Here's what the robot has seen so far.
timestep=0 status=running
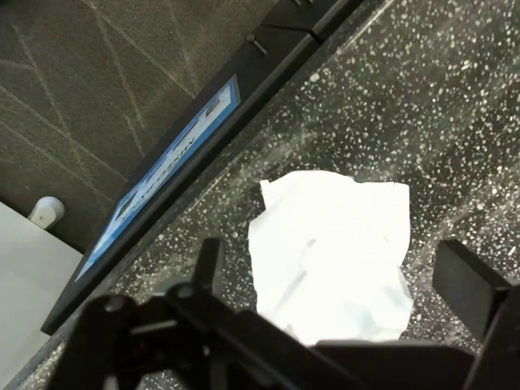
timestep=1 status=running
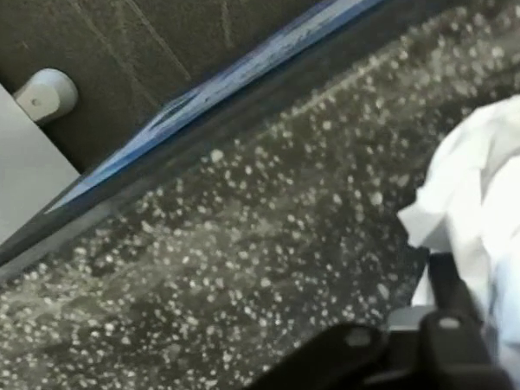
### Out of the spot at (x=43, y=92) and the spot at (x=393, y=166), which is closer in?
the spot at (x=393, y=166)

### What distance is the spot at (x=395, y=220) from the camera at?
167 mm

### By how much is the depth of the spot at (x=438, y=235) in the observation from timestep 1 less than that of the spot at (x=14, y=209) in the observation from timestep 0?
964 mm

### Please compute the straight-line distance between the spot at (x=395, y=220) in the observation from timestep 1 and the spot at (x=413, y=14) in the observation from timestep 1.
54 mm

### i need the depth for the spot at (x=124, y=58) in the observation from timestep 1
1083 mm

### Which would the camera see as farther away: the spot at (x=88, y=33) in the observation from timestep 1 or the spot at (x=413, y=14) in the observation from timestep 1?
the spot at (x=88, y=33) in the observation from timestep 1

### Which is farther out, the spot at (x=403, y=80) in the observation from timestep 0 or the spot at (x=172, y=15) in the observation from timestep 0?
the spot at (x=172, y=15) in the observation from timestep 0

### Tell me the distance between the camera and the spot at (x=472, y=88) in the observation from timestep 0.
210 mm

